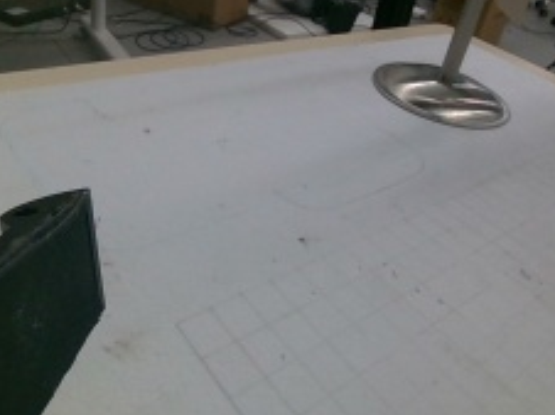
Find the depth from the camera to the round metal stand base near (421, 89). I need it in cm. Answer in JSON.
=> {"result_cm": 55.4}
